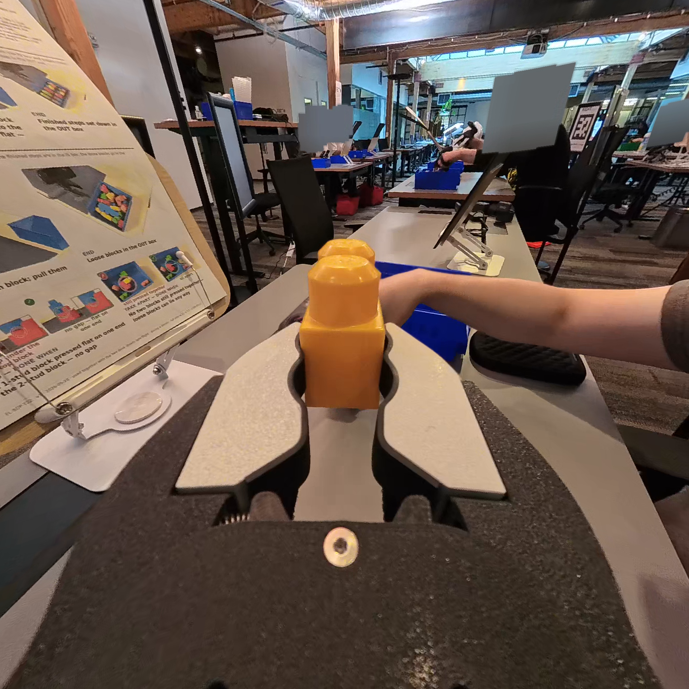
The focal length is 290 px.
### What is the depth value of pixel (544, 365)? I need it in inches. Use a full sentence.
Pixel (544, 365) is at a depth of 19.6 inches.

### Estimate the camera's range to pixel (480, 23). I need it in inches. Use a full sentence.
Along the camera's viewing axis, pixel (480, 23) is 169.5 inches out.

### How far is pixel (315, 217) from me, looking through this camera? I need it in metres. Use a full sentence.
The z-distance from the camera to pixel (315, 217) is 1.574 metres.

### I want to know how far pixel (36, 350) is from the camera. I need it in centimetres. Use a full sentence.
Relative to the camera, pixel (36, 350) sits at a depth of 26.7 centimetres.

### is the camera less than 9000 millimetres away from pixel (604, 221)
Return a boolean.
True

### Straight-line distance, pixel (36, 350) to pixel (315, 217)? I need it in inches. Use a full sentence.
The real-world distance between pixel (36, 350) and pixel (315, 217) is approximately 58.5 inches.

